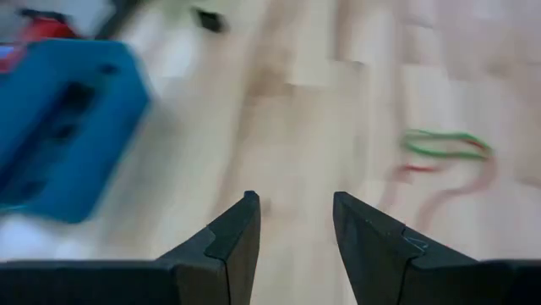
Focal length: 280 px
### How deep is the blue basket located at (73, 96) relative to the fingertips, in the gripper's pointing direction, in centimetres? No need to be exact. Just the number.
24

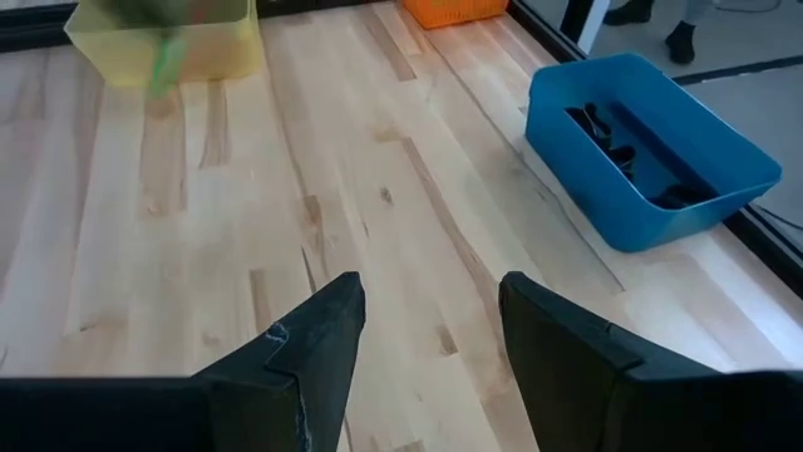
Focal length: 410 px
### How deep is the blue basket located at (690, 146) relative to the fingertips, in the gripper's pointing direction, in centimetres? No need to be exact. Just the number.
28

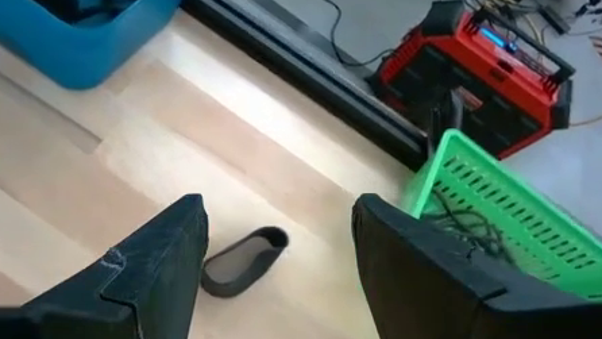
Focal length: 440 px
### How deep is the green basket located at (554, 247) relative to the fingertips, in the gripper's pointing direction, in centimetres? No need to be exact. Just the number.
16

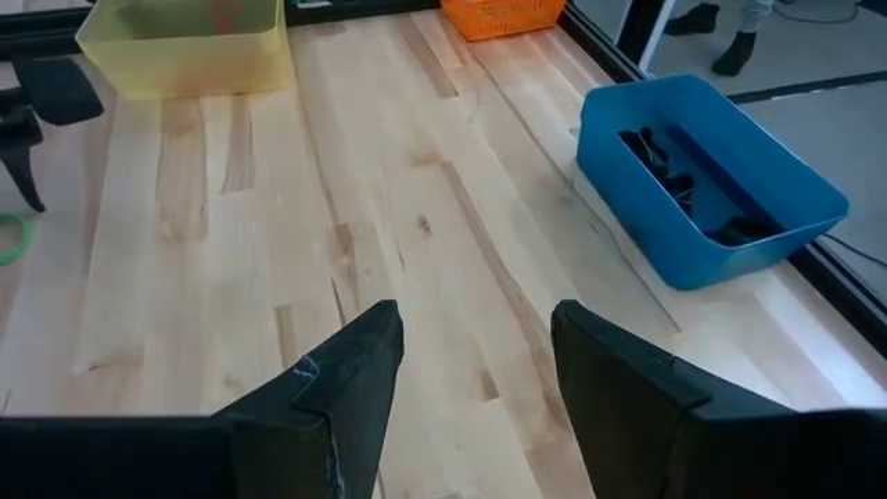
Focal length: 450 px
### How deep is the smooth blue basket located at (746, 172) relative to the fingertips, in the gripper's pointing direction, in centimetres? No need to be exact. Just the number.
29

